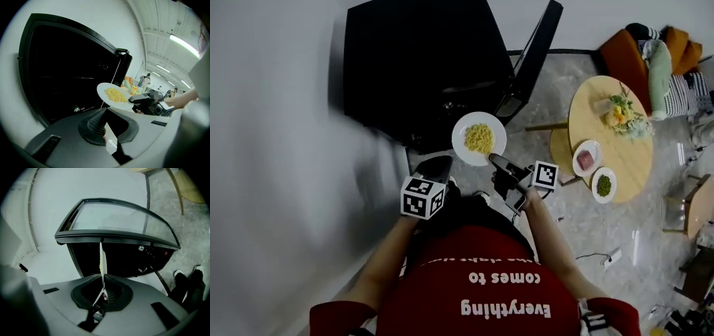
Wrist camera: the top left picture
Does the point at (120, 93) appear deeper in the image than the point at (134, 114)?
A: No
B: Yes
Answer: B
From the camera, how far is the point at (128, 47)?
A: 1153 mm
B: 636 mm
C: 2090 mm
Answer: A
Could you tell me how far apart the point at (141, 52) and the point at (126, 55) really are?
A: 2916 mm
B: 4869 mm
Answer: A
